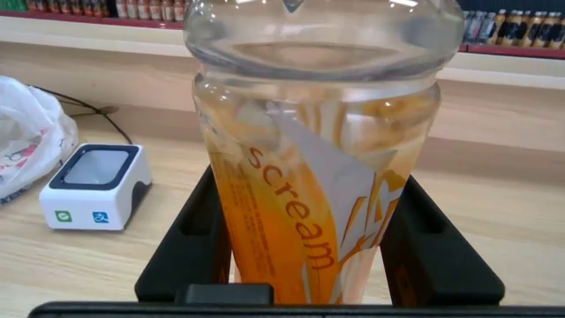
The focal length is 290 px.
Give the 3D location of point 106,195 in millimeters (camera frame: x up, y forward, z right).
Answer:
(-44, 337, -208)

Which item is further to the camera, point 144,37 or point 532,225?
point 144,37

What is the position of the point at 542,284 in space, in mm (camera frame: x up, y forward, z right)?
(-147, 331, 304)

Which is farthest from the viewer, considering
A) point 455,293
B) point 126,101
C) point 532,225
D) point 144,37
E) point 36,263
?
point 126,101

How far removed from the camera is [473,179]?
48.2 centimetres

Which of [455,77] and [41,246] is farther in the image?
[455,77]

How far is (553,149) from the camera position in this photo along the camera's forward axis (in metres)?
0.565

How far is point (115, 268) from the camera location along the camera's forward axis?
1.067 feet

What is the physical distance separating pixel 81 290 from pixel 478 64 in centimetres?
62.8

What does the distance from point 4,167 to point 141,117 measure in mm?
246

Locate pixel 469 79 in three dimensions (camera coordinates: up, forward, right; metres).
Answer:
(0.125, 0.453, 0.299)

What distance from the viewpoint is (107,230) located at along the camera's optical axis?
36.8 centimetres

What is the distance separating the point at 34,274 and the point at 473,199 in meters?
0.594

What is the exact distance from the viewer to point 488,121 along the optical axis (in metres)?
0.551

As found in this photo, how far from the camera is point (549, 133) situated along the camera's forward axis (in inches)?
21.53

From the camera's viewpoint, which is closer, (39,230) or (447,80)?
(39,230)

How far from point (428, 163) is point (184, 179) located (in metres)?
0.427

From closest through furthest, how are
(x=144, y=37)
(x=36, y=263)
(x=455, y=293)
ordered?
(x=455, y=293) → (x=36, y=263) → (x=144, y=37)

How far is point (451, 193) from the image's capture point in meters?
0.454

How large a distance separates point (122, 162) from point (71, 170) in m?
0.060

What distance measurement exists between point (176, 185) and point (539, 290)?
0.490m

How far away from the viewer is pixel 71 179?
1.154 feet

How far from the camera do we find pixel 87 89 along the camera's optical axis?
2.231 ft
